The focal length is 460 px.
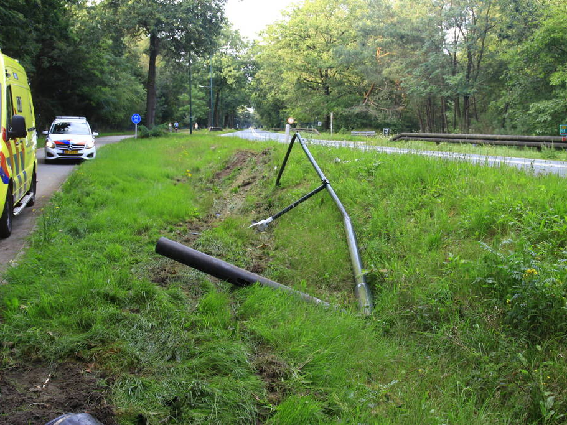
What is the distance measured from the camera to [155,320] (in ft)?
13.6

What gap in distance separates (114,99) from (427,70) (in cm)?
3218

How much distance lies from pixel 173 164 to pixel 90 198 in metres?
7.77

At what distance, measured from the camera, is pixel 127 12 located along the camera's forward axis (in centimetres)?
3093

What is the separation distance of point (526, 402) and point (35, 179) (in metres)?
10.3

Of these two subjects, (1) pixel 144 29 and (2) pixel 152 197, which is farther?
(1) pixel 144 29

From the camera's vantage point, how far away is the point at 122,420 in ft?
9.16

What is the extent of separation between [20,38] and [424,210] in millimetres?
23467

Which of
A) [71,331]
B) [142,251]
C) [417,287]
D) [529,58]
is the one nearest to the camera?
[71,331]

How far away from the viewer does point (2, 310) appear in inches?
166

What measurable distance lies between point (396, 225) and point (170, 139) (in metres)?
26.6

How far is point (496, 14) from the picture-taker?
3525cm

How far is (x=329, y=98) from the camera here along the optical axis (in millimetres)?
53437

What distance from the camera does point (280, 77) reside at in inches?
2283

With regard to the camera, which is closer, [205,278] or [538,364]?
[538,364]

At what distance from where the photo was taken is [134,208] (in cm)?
852

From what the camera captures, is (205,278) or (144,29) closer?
(205,278)

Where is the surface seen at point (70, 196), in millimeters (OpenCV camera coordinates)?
(-4386, -319, 9383)

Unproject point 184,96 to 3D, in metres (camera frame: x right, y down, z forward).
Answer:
(-16.29, -19.16, 75.29)

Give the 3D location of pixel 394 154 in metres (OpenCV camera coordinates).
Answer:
(2.39, -1.26, 9.91)

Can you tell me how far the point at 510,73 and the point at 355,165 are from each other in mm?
29079

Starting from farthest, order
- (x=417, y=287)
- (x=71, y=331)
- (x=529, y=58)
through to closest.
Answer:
(x=529, y=58)
(x=417, y=287)
(x=71, y=331)

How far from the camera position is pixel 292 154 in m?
12.6
